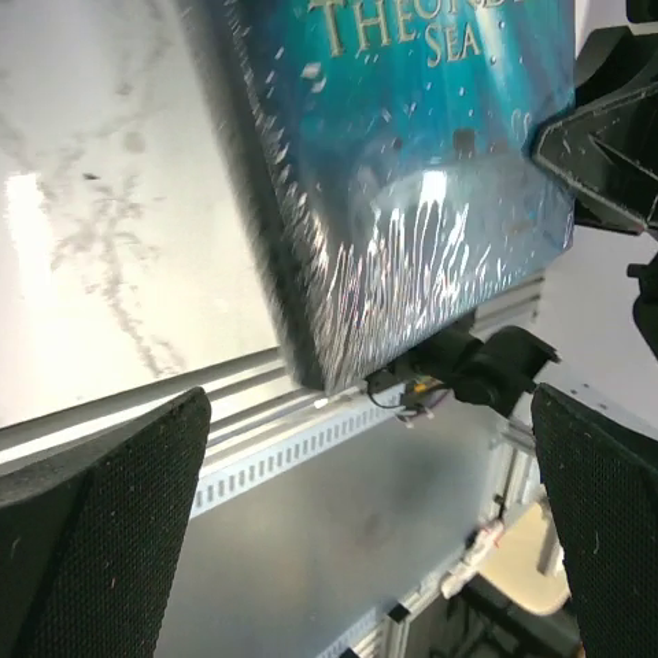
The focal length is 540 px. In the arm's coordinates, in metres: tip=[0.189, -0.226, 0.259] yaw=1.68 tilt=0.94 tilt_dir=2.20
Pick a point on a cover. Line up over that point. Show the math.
Cover: at (387, 115)
Where the gripper would land: (18, 233)
Offset right in the picture ≈ 0.048 m
Offset up in the picture ≈ 0.068 m
Picture right, in the arm's axes = (cos(yaw), sin(yaw)) = (cos(1.68), sin(1.68)) = (-0.109, 0.994)
Picture up, in the arm's axes = (-sin(yaw), cos(yaw)) = (-0.994, -0.109)
Move = offset right · picture right + offset up · picture up = 0.048 · (-0.109, 0.994) + 0.068 · (-0.994, -0.109) = (-0.073, 0.040) m
Target = tip + move = (0.189, -0.226) + (-0.073, 0.040) = (0.116, -0.186) m
Length of the move = √((-0.073)² + 0.040²) = 0.083 m
Already lined up (within 0.02 m)? 0.083 ≥ 0.02, so no
